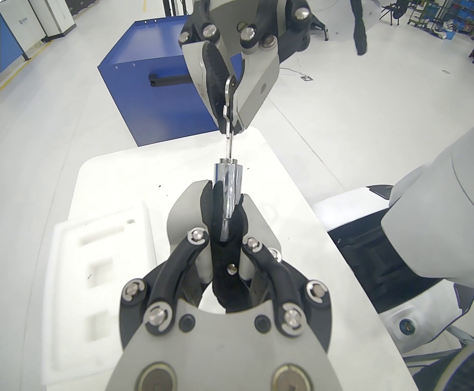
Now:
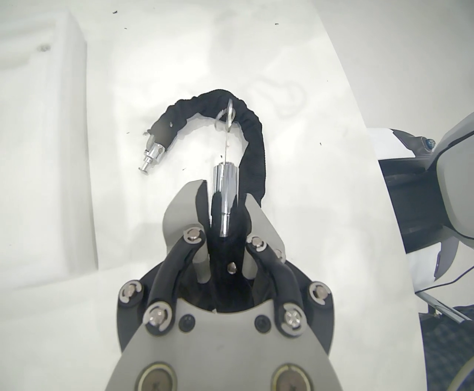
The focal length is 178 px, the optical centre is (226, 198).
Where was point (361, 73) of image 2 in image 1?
[334, 140]
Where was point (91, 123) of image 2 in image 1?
[157, 256]
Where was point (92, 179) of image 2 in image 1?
hidden
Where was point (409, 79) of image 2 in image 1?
[379, 130]
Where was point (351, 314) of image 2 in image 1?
[335, 355]
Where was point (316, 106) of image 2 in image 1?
[281, 214]
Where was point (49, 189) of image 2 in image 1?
hidden
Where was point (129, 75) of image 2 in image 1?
hidden
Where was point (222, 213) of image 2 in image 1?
moved
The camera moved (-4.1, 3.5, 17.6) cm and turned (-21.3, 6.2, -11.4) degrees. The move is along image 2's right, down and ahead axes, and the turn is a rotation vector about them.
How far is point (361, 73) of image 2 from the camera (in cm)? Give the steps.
Match in image 1: (334, 140)
Lens distortion: too large to triangulate
Estimated depth ≈ 118.8 cm
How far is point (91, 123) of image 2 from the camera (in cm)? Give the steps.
Match in image 1: (157, 256)
Lens distortion: too large to triangulate
Estimated depth ≈ 19.8 cm
